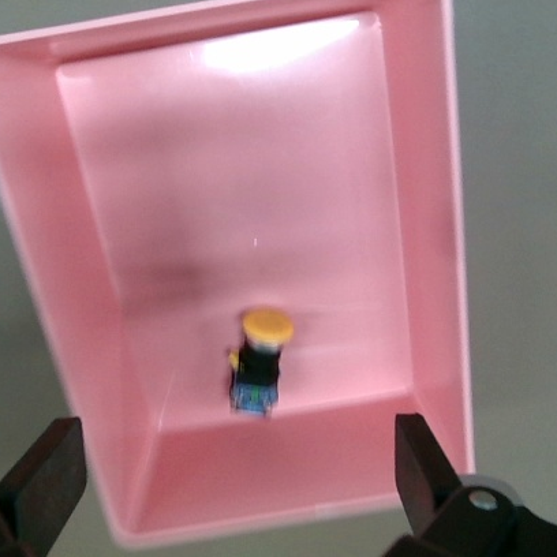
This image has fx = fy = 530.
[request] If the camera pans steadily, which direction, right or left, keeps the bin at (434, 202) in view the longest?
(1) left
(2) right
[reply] 2
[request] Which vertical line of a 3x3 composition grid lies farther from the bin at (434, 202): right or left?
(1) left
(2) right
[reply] 1
